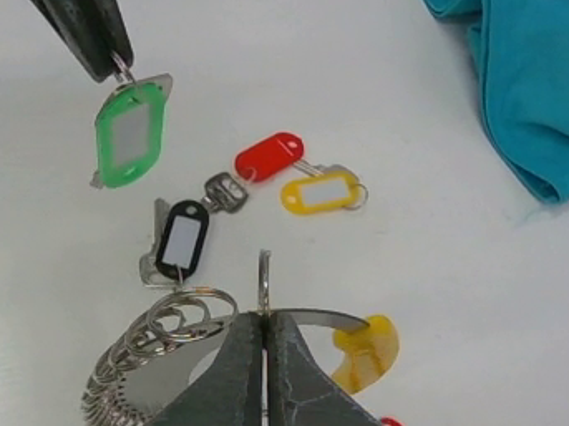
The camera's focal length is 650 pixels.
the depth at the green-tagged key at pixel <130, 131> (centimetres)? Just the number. 18.6
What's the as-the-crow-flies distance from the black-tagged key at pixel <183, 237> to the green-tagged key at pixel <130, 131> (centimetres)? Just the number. 16.1
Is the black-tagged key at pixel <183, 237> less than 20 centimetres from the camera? No.
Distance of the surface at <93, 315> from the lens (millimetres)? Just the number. 314
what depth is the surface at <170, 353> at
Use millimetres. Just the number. 158
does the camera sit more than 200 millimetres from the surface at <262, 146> Yes.
